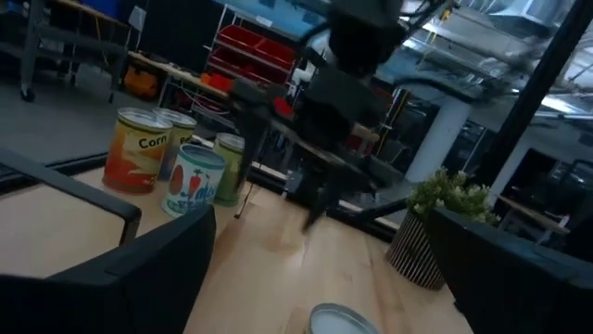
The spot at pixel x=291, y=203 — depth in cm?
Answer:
73.2 centimetres or so.
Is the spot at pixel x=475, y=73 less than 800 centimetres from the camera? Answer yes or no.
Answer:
Yes
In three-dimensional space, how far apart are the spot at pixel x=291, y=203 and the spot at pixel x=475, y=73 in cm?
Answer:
Close to 499.0 centimetres.
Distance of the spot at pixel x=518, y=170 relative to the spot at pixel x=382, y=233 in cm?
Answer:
roughly 506.9 centimetres
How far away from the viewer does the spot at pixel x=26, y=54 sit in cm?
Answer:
About 292.6 centimetres from the camera.
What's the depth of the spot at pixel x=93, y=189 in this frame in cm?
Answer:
Estimated at 13.4 centimetres.
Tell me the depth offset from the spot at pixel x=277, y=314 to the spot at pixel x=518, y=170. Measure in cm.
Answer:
Roughly 428.3 centimetres farther from the camera.
